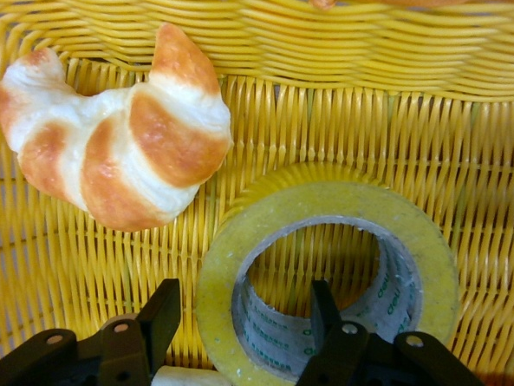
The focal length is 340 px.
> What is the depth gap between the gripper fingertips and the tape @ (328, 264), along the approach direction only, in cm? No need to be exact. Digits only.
3
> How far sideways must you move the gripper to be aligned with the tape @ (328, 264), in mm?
47 right
